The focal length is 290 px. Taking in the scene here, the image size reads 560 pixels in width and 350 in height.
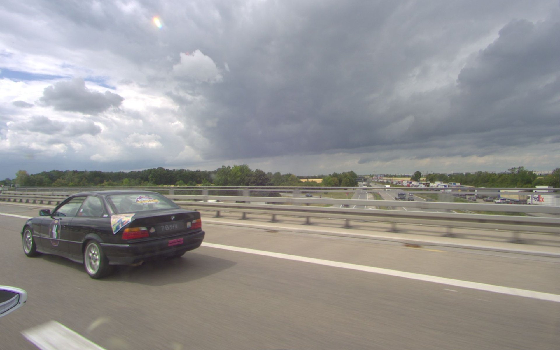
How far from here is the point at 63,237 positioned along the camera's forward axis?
5.12m

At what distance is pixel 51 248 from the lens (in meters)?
5.42

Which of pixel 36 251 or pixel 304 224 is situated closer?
pixel 36 251

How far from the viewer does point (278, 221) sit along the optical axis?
32.7 feet

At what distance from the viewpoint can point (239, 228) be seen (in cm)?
936

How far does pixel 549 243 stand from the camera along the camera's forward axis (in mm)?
6374

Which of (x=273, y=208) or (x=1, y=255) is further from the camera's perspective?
(x=273, y=208)

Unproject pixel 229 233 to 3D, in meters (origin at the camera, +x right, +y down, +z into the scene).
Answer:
(-1.50, 1.51, 8.47)

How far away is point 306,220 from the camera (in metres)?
9.27

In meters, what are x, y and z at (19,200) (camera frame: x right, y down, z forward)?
(-20.55, 1.56, 22.60)

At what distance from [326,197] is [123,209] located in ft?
21.8

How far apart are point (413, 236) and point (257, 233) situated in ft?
14.0

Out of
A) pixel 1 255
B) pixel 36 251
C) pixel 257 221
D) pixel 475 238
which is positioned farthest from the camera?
pixel 257 221

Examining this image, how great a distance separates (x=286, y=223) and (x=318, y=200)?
139cm

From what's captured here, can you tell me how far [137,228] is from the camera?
3.99 meters

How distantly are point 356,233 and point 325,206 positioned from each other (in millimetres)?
2263

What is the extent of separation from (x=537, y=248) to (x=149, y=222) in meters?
7.57

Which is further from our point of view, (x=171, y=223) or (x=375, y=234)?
(x=375, y=234)

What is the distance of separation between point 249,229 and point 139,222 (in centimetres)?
535

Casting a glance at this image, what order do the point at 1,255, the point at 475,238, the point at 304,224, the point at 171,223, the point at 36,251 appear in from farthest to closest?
1. the point at 304,224
2. the point at 475,238
3. the point at 36,251
4. the point at 1,255
5. the point at 171,223

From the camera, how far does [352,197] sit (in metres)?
9.46

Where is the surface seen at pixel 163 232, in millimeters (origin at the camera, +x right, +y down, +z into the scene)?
(-1615, 693, 3952)

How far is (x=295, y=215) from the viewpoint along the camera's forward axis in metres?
9.20
